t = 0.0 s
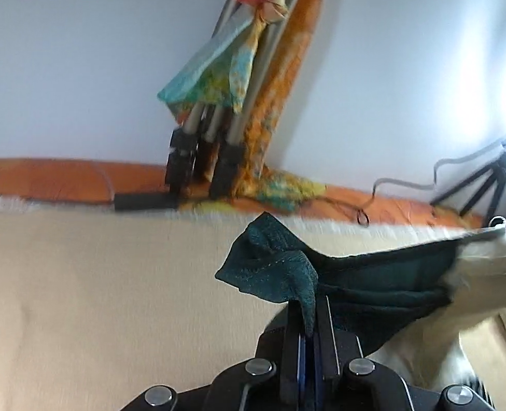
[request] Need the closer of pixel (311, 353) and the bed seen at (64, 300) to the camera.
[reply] pixel (311, 353)
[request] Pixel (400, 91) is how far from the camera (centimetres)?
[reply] 36.9
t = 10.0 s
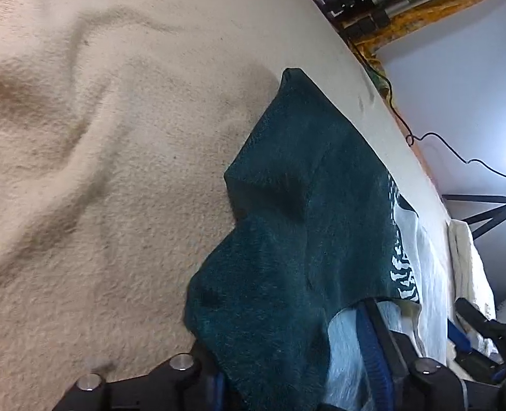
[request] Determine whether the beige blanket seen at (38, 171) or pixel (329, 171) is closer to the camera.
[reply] beige blanket seen at (38, 171)
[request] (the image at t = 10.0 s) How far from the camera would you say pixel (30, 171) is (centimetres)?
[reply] 8.2
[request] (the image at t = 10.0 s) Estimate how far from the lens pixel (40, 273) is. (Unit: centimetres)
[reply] 7.7
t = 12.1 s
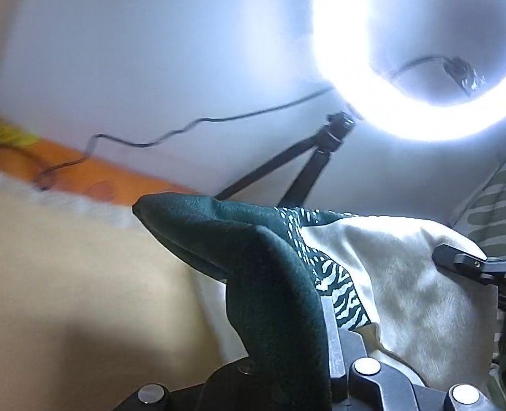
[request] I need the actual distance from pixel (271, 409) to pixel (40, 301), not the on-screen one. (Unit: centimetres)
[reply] 20.4
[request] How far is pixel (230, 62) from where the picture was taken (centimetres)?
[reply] 30.6
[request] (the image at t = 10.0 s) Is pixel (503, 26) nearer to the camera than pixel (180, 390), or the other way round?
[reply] pixel (180, 390)
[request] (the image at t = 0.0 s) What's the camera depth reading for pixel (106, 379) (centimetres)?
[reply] 17.3
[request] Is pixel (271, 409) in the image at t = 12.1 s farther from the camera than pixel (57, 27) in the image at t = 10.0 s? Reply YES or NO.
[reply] NO
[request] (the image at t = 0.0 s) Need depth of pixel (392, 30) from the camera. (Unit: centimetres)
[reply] 31.2
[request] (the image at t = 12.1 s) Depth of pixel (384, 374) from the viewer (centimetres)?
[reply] 7.0
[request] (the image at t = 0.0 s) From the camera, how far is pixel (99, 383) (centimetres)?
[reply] 17.0
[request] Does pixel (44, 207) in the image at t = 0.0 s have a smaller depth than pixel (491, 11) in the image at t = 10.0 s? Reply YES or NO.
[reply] YES
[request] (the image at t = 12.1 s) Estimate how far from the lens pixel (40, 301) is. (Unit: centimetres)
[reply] 19.2
